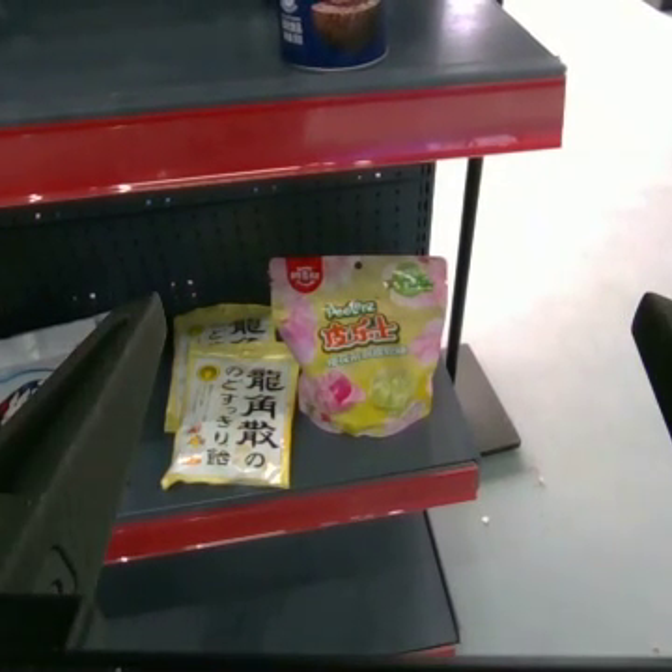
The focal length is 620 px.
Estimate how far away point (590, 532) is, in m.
1.136
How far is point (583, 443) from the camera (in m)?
1.279
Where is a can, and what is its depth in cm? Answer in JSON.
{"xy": [310, 36], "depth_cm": 34.0}
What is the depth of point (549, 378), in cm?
140.4
